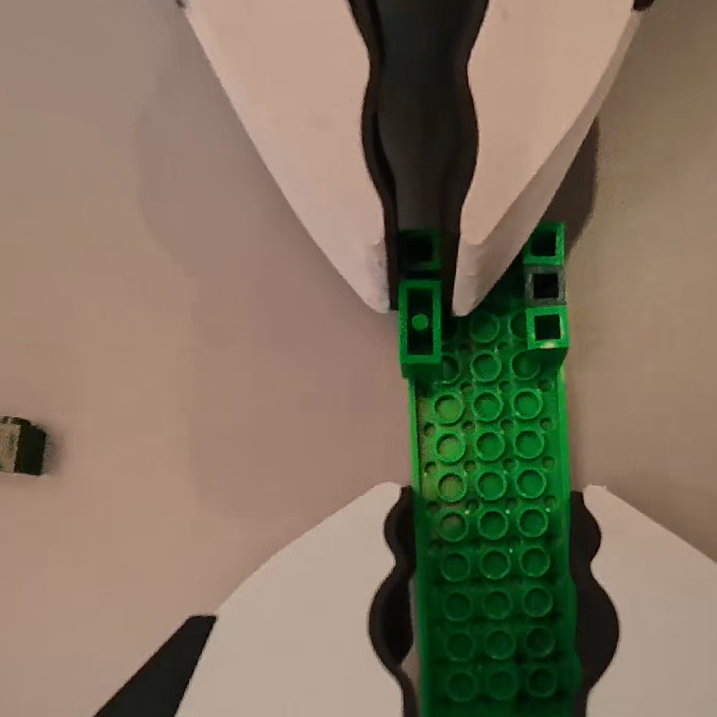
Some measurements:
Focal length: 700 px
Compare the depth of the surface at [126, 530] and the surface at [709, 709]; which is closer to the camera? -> The surface at [709, 709].
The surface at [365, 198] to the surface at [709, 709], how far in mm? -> ~95 mm.
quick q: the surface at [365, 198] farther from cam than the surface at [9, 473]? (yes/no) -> No.
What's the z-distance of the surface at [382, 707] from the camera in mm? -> ~73 mm.
